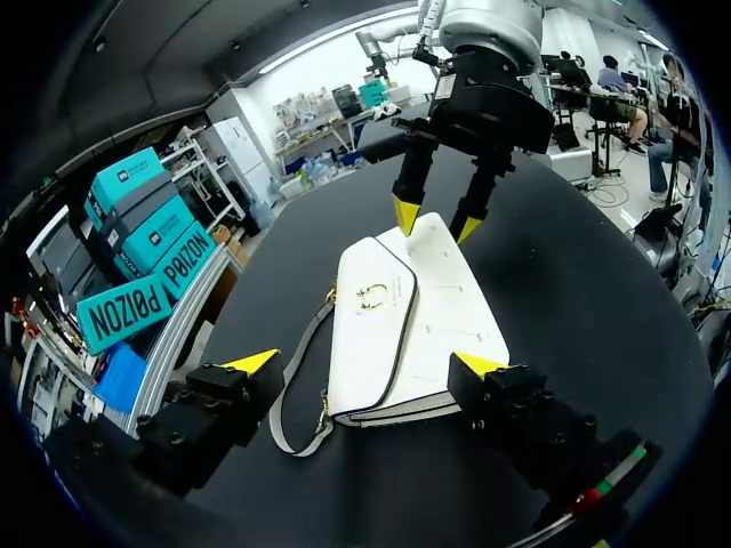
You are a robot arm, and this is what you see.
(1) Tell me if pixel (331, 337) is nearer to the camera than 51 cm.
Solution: yes
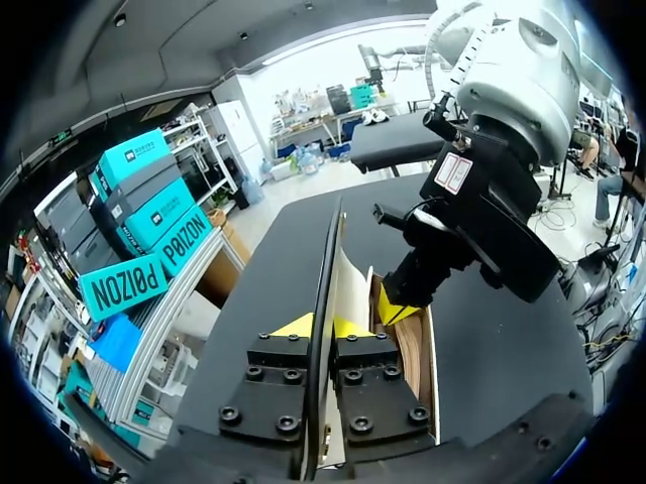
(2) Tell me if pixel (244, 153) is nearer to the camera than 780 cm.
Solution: yes
